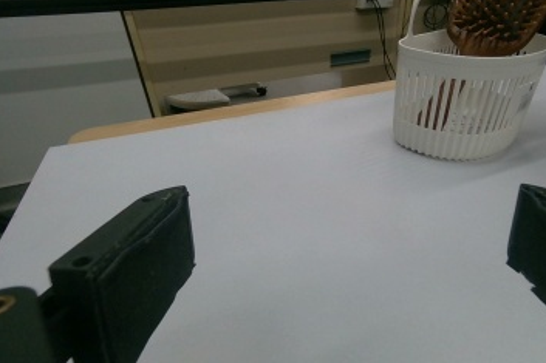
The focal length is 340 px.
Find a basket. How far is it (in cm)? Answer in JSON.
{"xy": [469, 101], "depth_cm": 28.7}
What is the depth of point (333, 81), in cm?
166.3
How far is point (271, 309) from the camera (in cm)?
19.4
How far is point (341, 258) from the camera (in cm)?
22.6
